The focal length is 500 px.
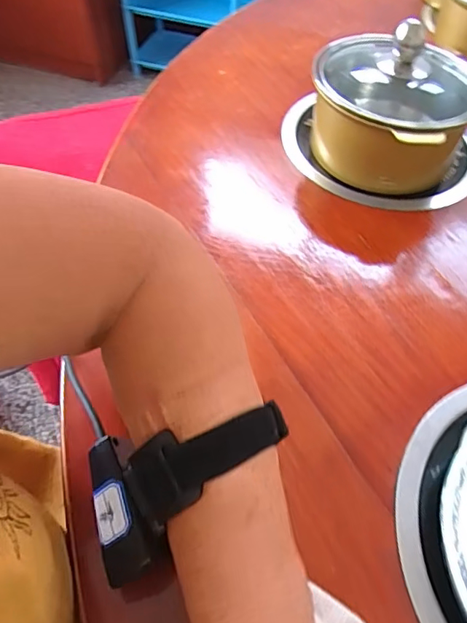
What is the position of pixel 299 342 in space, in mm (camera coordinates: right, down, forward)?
(51, 22, 382)

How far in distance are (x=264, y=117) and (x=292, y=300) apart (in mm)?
255

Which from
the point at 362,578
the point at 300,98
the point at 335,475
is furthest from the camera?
the point at 300,98

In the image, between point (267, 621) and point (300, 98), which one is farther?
point (300, 98)

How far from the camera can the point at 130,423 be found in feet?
0.85

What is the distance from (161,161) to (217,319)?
290 millimetres

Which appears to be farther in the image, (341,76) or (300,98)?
(300,98)

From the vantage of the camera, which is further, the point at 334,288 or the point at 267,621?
the point at 334,288

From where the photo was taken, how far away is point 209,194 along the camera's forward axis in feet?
1.53

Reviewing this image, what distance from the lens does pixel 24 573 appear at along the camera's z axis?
0.22 metres

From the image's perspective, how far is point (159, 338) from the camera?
25.1 centimetres

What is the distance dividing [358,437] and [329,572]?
0.08 meters

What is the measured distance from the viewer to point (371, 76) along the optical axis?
470mm

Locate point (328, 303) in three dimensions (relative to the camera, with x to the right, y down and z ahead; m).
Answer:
(0.077, -0.007, 0.402)

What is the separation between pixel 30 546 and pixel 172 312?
0.12 m

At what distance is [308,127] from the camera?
54.0 cm

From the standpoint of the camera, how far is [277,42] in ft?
2.14

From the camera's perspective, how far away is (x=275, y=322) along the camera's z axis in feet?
1.28

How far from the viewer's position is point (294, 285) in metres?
0.41

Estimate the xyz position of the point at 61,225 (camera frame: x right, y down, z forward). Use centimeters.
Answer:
(-7.6, -3.9, 22.8)

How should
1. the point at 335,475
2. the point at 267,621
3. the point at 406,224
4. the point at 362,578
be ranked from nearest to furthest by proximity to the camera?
the point at 267,621 < the point at 362,578 < the point at 335,475 < the point at 406,224

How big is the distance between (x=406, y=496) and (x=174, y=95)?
1.522 feet

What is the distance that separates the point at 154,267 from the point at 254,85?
0.43 meters
